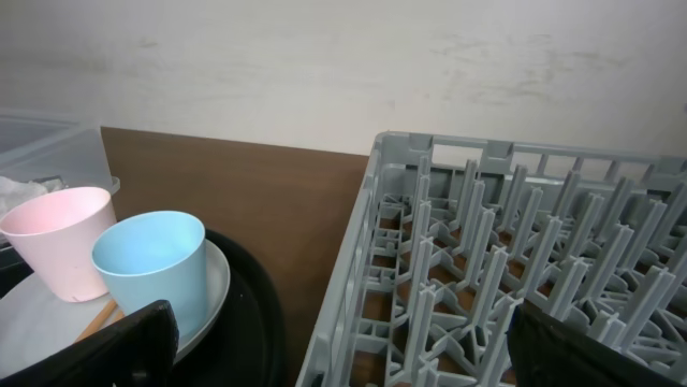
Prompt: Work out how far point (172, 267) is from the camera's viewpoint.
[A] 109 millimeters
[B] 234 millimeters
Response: [B] 234 millimeters

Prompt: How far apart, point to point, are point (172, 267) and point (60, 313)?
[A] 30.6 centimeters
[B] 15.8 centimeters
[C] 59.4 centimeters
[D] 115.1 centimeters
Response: [B] 15.8 centimeters

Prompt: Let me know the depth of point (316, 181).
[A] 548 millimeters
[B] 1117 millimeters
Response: [A] 548 millimeters

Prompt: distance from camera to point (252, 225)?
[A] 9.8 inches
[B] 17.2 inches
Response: [B] 17.2 inches

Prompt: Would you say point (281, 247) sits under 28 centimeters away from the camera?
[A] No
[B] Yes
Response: [A] No

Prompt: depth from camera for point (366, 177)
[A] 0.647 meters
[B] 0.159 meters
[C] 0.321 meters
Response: [C] 0.321 meters

